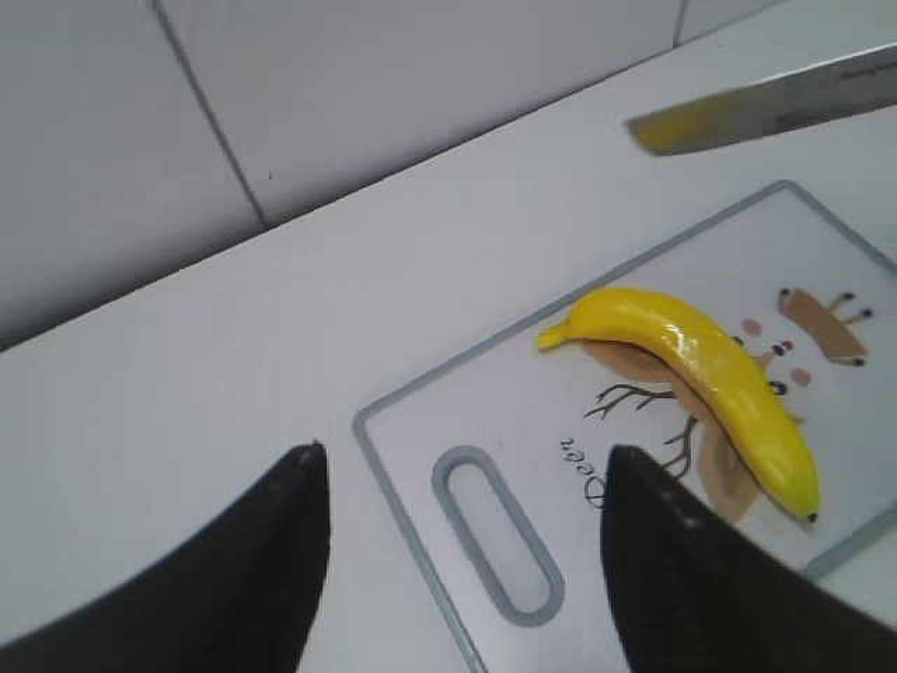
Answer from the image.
What is the lateral distance, with direction, from the gripper tips to the cutting board at pixel x=487, y=449? Answer in a sentence.
Answer:
The left/right displacement of the cutting board at pixel x=487, y=449 relative to the tool tip is 1.8 centimetres right.
What is the lateral distance, with direction, from the gripper tips to the banana at pixel x=655, y=321? Answer in a sentence.
Answer:
The left/right displacement of the banana at pixel x=655, y=321 relative to the tool tip is 12.2 centimetres right.
How far does the hand need to go straight ahead to be even with the cutting board at pixel x=487, y=449? Answer in a sentence.
Answer:
In the pointing direction, the distance still to close between the jaws and the cutting board at pixel x=487, y=449 is 27.6 centimetres.
how far do I still have to push forward to be even with the banana at pixel x=655, y=321
Answer in a sentence.
Answer:
The approach-axis offset between the TCP and the banana at pixel x=655, y=321 is 30.1 centimetres.
